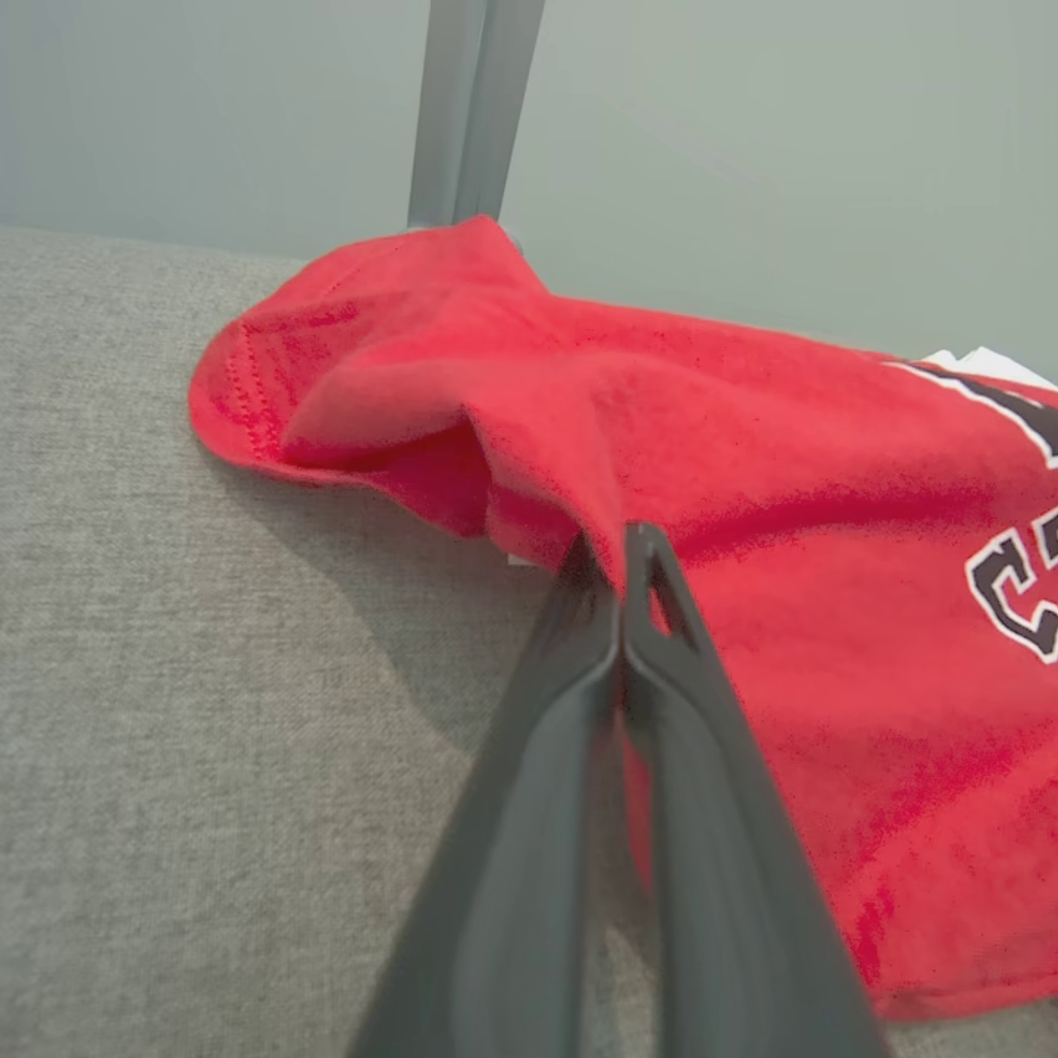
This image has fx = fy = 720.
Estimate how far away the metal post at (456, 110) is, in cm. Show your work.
True span: about 6.9 cm
Opposite edges: (419, 106), (519, 118)
Span in the image = sqrt((519 - 419)^2 + (118 - 106)^2) = 101 px
Distance from the camera = focal length * true span / span in the image = 720 * 6.9 / 101 = 49.2 cm
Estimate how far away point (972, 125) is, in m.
0.575
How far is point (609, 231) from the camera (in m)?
0.579
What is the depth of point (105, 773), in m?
0.109
